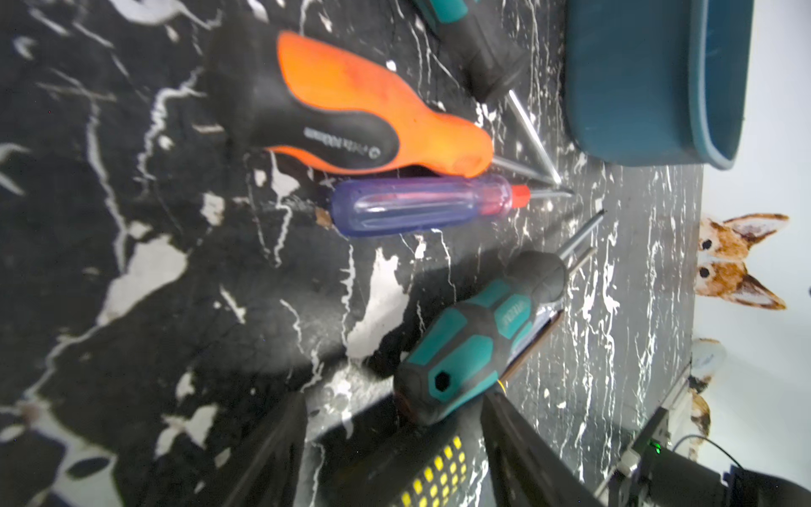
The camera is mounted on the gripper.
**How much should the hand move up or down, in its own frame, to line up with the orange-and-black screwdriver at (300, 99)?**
The gripper should go 9cm up.

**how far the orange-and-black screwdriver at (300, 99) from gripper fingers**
9cm away.

